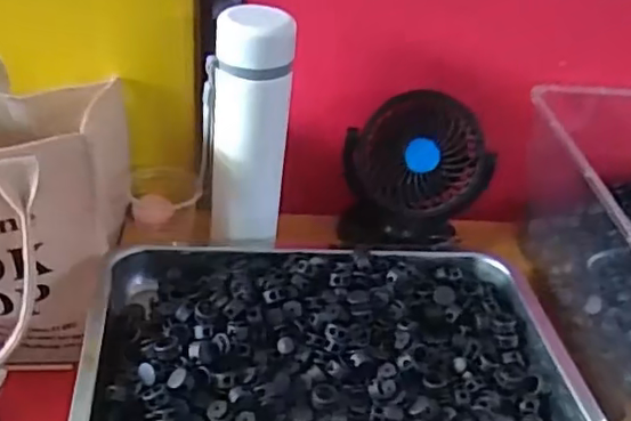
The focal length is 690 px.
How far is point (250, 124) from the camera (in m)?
0.533
